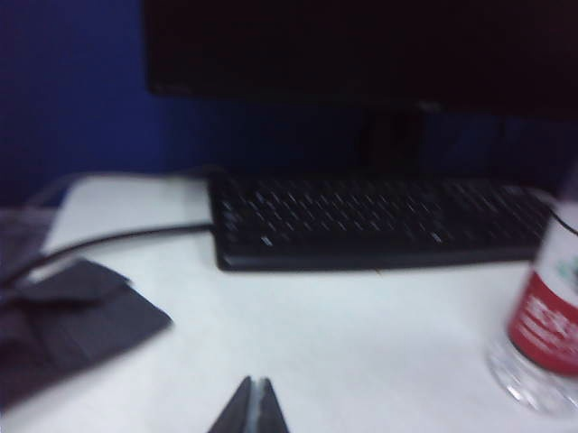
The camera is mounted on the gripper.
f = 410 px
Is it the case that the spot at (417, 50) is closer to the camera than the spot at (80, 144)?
Yes.

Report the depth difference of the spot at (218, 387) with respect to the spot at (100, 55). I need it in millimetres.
-216 millimetres.

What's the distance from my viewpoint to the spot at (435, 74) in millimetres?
456 millimetres.

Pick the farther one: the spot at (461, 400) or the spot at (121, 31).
The spot at (121, 31).

